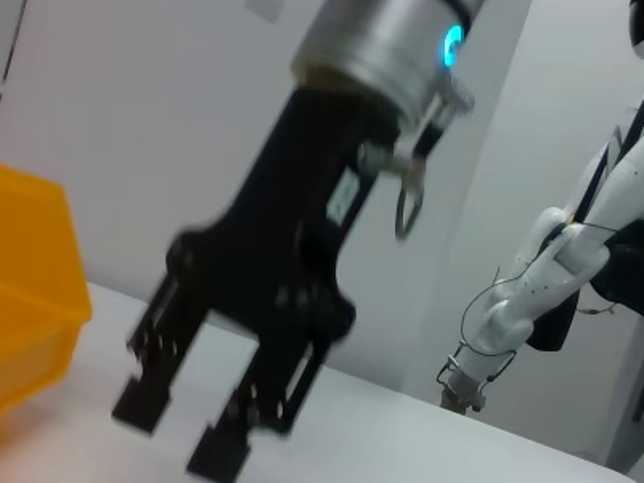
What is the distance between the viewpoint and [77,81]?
2.685 feet

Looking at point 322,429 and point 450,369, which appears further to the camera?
point 450,369

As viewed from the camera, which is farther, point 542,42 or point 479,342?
point 542,42

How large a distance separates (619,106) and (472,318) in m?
0.810

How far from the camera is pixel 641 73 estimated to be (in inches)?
95.69

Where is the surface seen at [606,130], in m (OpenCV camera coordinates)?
(0.711, -0.278, 2.460)

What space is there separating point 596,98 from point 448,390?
3.033 ft

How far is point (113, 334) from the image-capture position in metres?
0.703

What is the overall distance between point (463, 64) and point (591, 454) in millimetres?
1520

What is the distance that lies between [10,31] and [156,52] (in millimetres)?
125

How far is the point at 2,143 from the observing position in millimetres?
836

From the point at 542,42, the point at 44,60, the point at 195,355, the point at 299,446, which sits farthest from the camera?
the point at 542,42

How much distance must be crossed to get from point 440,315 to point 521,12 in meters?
1.868

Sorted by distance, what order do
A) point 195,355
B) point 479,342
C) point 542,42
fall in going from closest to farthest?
point 195,355
point 479,342
point 542,42

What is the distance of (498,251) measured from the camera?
254.1cm

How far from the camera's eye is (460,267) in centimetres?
256.8

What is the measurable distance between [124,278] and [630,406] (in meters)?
1.377

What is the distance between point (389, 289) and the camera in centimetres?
79.2

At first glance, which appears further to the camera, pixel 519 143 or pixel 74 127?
pixel 519 143

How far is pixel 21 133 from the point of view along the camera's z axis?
0.832m

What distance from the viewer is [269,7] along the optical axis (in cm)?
78.4

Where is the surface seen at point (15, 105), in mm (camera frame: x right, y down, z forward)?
(-259, -116, 830)

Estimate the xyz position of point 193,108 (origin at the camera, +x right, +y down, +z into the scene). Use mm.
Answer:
(-106, -110, 804)
